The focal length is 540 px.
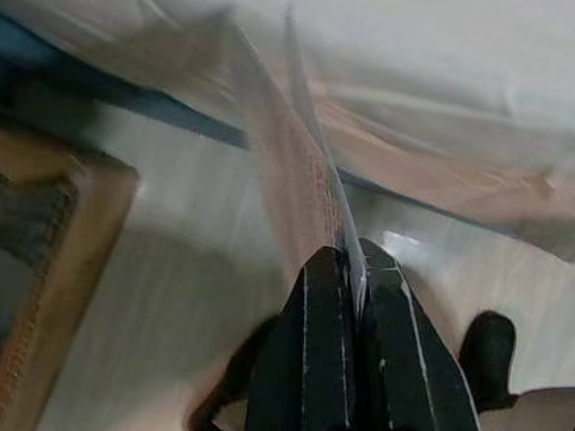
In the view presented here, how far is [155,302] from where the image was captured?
0.642 meters

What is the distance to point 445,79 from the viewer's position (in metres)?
0.241

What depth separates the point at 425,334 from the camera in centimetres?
7.4

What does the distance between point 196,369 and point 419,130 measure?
0.463 m

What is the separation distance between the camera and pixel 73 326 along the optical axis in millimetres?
585

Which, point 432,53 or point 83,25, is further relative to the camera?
point 83,25

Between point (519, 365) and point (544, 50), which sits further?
point (519, 365)

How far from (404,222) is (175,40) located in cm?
44.6

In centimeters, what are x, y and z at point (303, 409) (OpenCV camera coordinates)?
(0.2, 2.4, 6.6)

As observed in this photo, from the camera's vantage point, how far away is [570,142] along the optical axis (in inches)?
9.92

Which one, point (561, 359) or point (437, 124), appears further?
point (561, 359)

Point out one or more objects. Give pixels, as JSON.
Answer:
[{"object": "paper", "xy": [298, 163]}]

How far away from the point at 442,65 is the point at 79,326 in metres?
0.533

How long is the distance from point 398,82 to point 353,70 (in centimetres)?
2.2

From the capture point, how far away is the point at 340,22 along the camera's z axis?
9.10 inches

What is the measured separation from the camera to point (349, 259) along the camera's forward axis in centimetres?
9.2

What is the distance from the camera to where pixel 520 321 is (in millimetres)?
691

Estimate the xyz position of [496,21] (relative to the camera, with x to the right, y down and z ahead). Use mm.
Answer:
(86, -80, 217)
